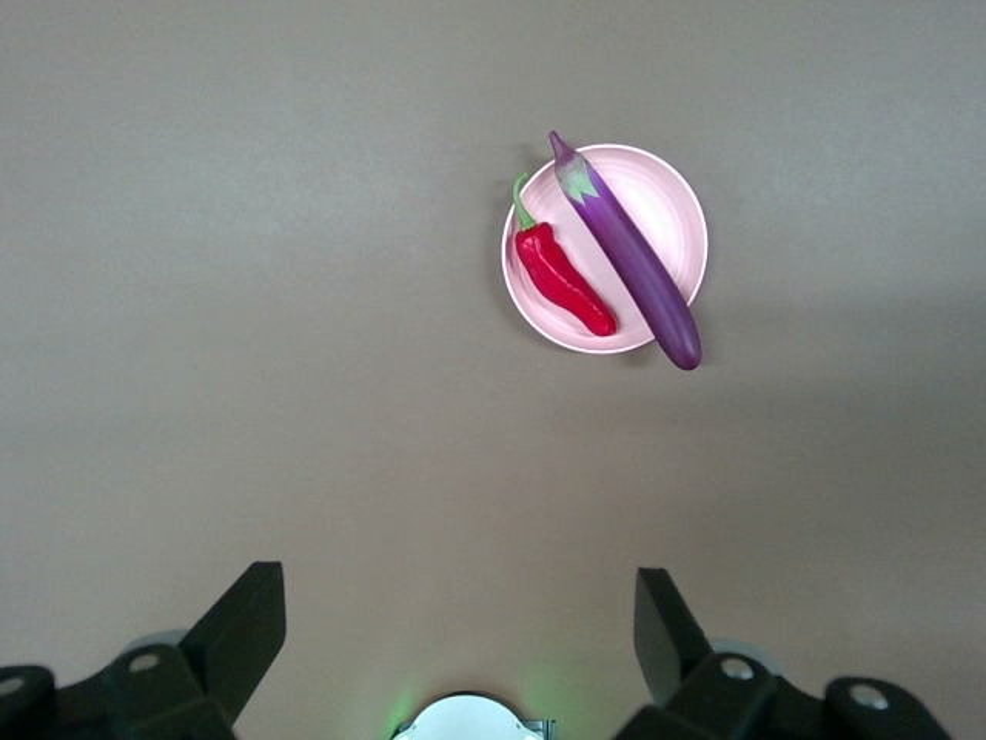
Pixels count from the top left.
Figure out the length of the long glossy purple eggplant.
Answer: Roughly 0.251 metres at its longest.
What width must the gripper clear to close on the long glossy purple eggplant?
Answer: Something like 0.035 metres.
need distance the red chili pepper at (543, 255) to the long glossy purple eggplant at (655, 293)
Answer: Approximately 0.109 metres.
